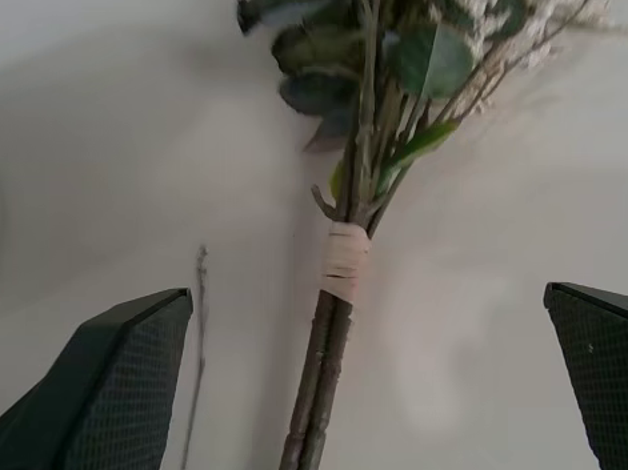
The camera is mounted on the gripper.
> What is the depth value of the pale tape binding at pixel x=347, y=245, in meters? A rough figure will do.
0.16
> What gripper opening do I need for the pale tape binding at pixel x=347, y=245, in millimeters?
12
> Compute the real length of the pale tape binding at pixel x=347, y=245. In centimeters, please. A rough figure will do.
2
